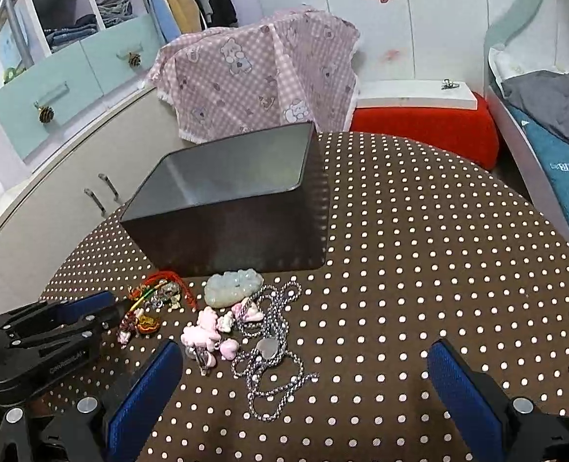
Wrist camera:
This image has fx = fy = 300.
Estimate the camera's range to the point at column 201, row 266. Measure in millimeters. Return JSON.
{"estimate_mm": 223}
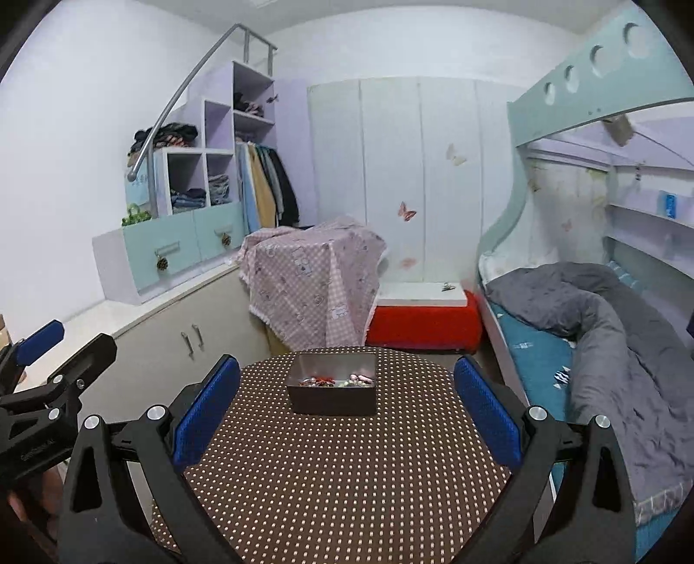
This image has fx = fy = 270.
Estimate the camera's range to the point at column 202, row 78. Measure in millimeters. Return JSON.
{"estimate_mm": 1100}
